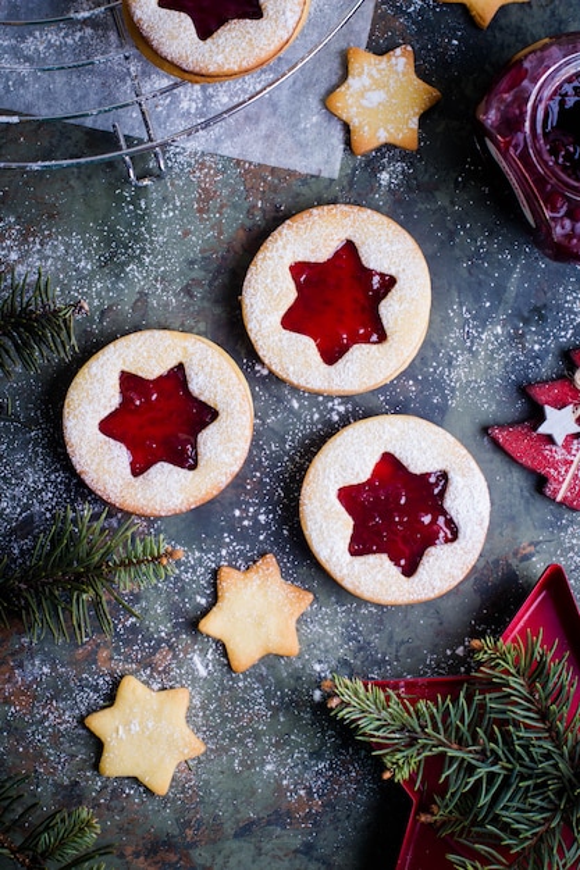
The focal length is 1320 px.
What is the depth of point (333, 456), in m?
0.45
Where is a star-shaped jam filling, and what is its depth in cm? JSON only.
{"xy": [398, 513], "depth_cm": 44.4}
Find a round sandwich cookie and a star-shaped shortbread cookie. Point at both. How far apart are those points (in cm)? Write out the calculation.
Round sandwich cookie: pixel (395, 509), depth ≈ 44.4 cm
Star-shaped shortbread cookie: pixel (145, 734), depth ≈ 45.0 cm
Offset across the image ≈ 11.5 cm
Depth offset = 45.0 - 44.4 = 0.6 cm
Total distance = √(offset across the image² + depth offset²) = √(11.5² + 0.6²) = 11.5 cm
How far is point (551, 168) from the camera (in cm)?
41.8
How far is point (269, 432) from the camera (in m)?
0.46
